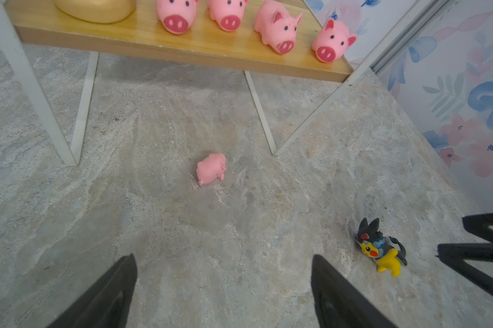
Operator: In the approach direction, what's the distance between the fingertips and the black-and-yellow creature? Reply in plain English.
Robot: Roughly 12 cm ahead of the tips.
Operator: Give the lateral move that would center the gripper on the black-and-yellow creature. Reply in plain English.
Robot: 21 cm to the right to line up with the black-and-yellow creature.
